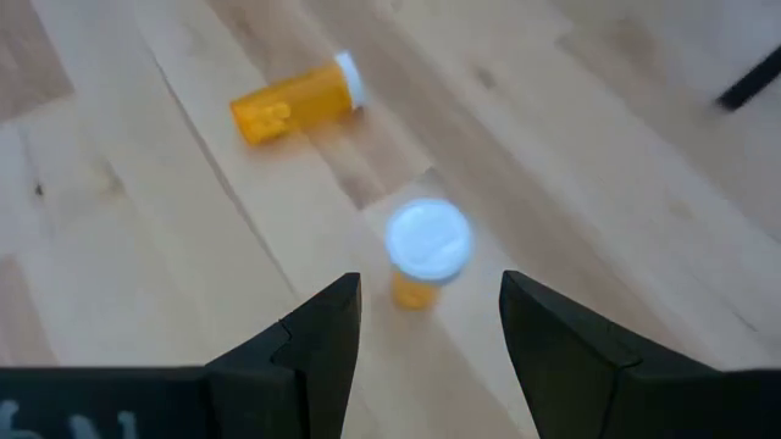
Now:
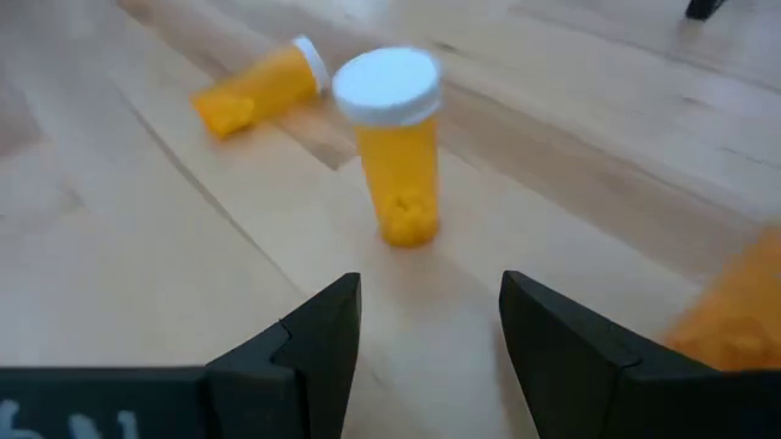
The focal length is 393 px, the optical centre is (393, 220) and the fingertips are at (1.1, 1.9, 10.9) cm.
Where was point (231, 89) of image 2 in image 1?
[268, 100]
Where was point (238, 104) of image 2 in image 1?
[274, 115]
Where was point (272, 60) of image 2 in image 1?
[312, 76]
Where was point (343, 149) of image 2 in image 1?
[369, 185]
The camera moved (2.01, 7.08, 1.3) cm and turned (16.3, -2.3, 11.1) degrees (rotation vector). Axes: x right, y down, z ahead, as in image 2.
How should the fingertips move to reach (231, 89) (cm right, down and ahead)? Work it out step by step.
Same point in image 1: (268, 100)
Lens distortion: small
Without the rotation = (268, 100) rotated by (-16.3, 2.3, -11.1) degrees = (280, 239)
Disparity in y = 239 − 89 = 150 px
Pixels from centre = 239 − 220 = 19 px
Depth = (focal length × move down − pixels from centre × move ahead) ÷ disparity = (393 × 7.08 − 19 × 1.3) ÷ 150 = (2782.44 − 24.7) ÷ 150 = 2757.74 ÷ 150 = 18.4 cm
Right of the camera = (x − centre x) × depth ÷ focal length = (231 − 393) × 18.4 ÷ 393 = -7.6 cm
Down from the camera = (y − centre y) × depth ÷ focal length = (89 − 220) × 18.4 ÷ 393 = -6.1 cm
From the fingertips = (right, down, depth) − fingertips = (-7.6, -6.1, 18.4) − (1.1, 1.9, 10.9) = (-8.7, -8.0, 7.5) cm
Would closing now pinch that exact spot? no
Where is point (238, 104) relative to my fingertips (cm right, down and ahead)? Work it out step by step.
Same point in image 1: (274, 115)
Lens distortion: small
Without the rotation = (274, 115) rotated by (-16.3, 2.3, -11.1) degrees = (287, 251)
Disparity in y = 251 − 104 = 147 px
Pixels from centre = 251 − 220 = 31 px
Depth = (focal length × move down − pixels from centre × move ahead) ÷ disparity = (393 × 7.08 − 31 × 1.3) ÷ 147 = (2782.44 − 40.3) ÷ 147 = 2742.14 ÷ 147 = 18.7 cm
Right of the camera = (x − centre x) × depth ÷ focal length = (238 − 393) × 18.7 ÷ 393 = -7.4 cm
Down from the camera = (y − centre y) × depth ÷ focal length = (104 − 220) × 18.7 ÷ 393 = -5.5 cm
From the fingertips = (right, down, depth) − fingertips = (-7.4, -5.5, 18.7) − (1.1, 1.9, 10.9) = (-8.5, -7.4, 7.8) cm
Would closing now pinch that exact spot? no
